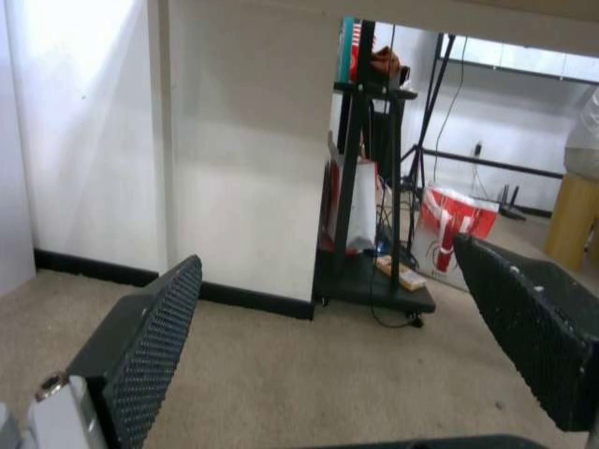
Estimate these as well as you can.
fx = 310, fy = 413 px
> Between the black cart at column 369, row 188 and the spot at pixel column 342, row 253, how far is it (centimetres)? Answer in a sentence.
A straight line from the spot at pixel column 342, row 253 to the black cart at column 369, row 188 would be 21.5 cm long.
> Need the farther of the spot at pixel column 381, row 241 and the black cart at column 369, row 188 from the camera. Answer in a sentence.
Of the two, the spot at pixel column 381, row 241 and the black cart at column 369, row 188, the farther is the spot at pixel column 381, row 241.
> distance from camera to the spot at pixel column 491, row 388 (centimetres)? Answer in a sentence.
The camera sees the spot at pixel column 491, row 388 at a depth of 84.1 cm.
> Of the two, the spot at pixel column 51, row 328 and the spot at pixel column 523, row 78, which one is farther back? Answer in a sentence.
Out of the spot at pixel column 51, row 328 and the spot at pixel column 523, row 78, the one further from the camera is the spot at pixel column 523, row 78.
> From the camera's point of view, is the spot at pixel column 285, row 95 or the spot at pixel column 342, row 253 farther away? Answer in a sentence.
Comparing the spot at pixel column 342, row 253 with the spot at pixel column 285, row 95, the object at greater depth is the spot at pixel column 342, row 253.
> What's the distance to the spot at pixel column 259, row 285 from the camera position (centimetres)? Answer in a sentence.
The distance between the lens and the spot at pixel column 259, row 285 is 95.5 cm.
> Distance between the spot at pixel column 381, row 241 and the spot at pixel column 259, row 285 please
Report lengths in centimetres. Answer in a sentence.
The direct distance between the spot at pixel column 381, row 241 and the spot at pixel column 259, row 285 works out to 63.2 cm.
